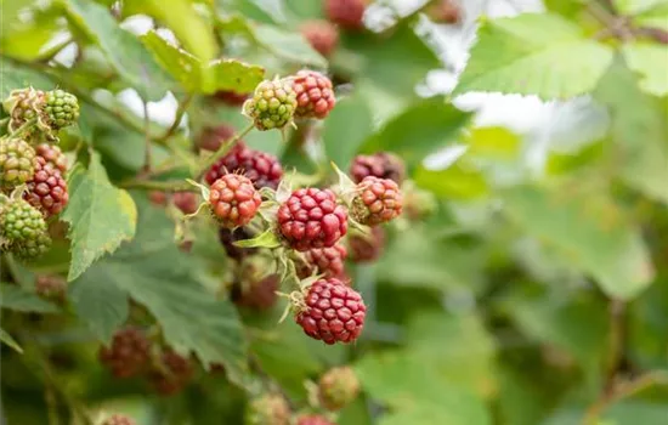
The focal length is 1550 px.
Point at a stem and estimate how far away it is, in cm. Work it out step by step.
Position in the image: (158, 186)
Endpoints: (120, 183), (198, 190)
Apparent span = √((198 - 120)² + (190 - 183)²) = 78 px
Real span ≈ 2.2 cm
Distance from the camera = focal length × real span / apparent span = 1550 × 2.2 / 78 = 43.7 cm
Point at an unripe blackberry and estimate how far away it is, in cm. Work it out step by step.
Position in the image: (248, 166)
Endpoints: (211, 165), (282, 170)
Apparent span = √((282 - 211)² + (170 - 165)²) = 71 px
Real span ≈ 1.9 cm
Distance from the camera = focal length × real span / apparent span = 1550 × 1.9 / 71 = 41.5 cm
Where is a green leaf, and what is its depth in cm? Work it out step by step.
Position in the image: (171, 294)
Endpoints: (125, 245), (244, 369)
Apparent span = √((244 - 125)² + (369 - 245)²) = 172 px
Real span ≈ 5.2 cm
Distance from the camera = focal length × real span / apparent span = 1550 × 5.2 / 172 = 46.9 cm
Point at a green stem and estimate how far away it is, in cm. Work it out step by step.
Position in the image: (222, 151)
Endpoints: (197, 175), (253, 123)
Apparent span = √((253 - 197)² + (175 - 123)²) = 76 px
Real span ≈ 2.1 cm
Distance from the camera = focal length × real span / apparent span = 1550 × 2.1 / 76 = 42.8 cm
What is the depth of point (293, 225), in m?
0.395
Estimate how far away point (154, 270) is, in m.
0.468
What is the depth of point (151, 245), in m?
0.460
